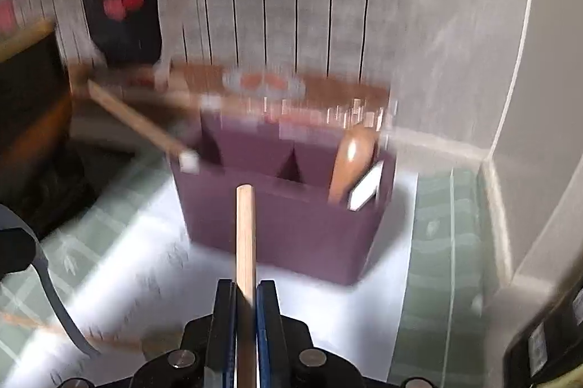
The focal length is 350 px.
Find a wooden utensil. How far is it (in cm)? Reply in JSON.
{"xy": [358, 145], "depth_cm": 28.5}
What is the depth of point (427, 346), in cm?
24.8
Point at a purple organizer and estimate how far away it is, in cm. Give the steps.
Pixel: (317, 239)
Edges: (171, 161), (381, 219)
Size in the image = sqrt((381 - 171)^2 + (219 - 161)^2) = 218 px
Real size ≈ 17.6 cm
Depth = focal length * real size / size in the image = 350 * 17.6 / 218 = 28.3 cm
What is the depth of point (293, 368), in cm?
7.8
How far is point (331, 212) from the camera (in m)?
0.25
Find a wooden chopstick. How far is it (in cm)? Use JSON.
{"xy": [245, 256], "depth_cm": 12.8}
